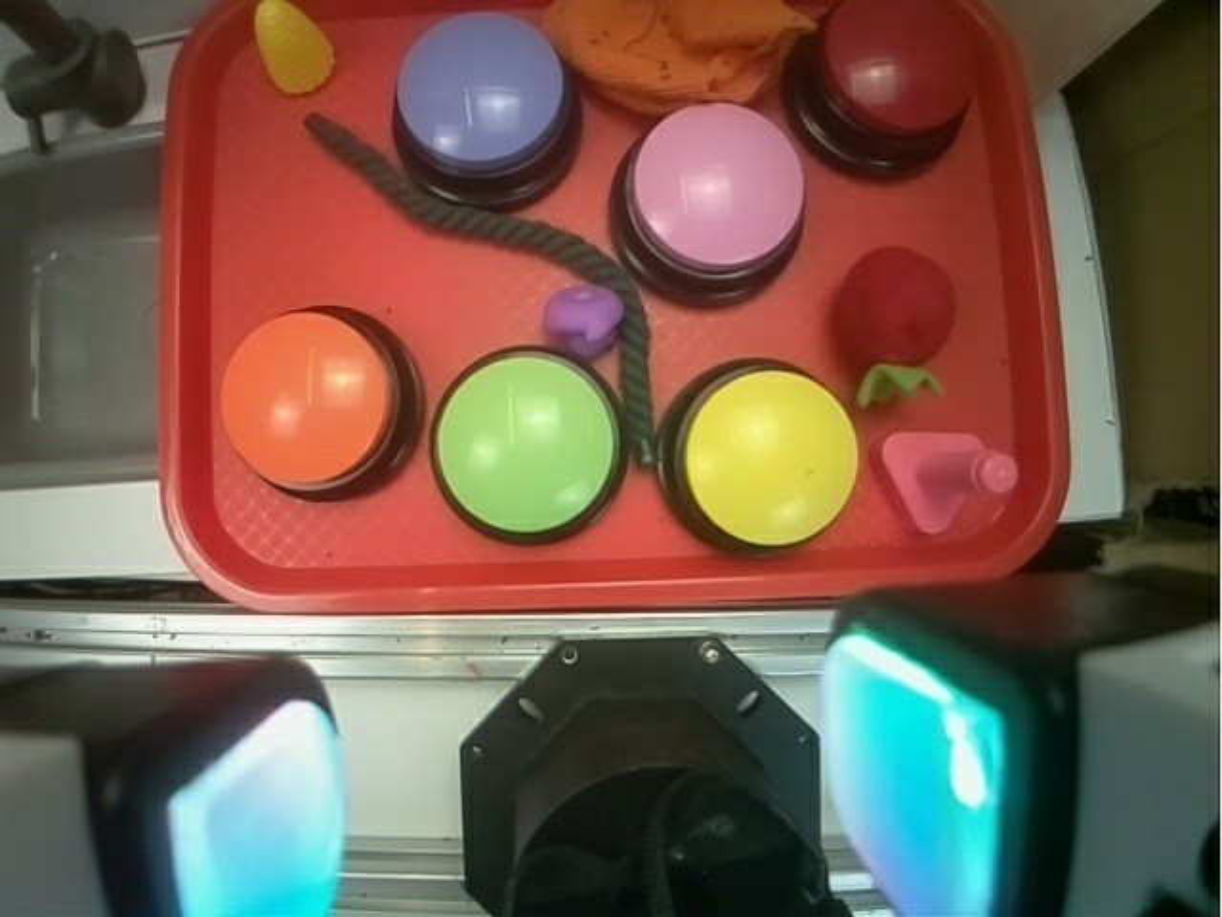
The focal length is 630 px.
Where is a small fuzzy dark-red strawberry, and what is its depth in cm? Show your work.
Position in the image: (896, 304)
Endpoints: (831, 308), (955, 304)
Apparent span = √((955 - 831)² + (308 - 304)²) = 124 px
True span ≈ 4.8 cm
Depth = focal length · true span / apparent span = 630 · 4.8 / 124 = 24.4 cm
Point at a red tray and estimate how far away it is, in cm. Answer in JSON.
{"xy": [230, 247], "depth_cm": 29.1}
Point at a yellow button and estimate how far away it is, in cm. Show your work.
Position in the image: (770, 455)
Endpoints: (702, 513), (840, 403)
Apparent span = √((840 - 702)² + (513 - 403)²) = 176 px
True span ≈ 7.1 cm
Depth = focal length · true span / apparent span = 630 · 7.1 / 176 = 25.4 cm
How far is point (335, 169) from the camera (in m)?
0.29
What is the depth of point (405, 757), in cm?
28.5
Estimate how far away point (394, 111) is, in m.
0.27
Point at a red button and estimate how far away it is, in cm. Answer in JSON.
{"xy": [898, 67], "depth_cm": 25.3}
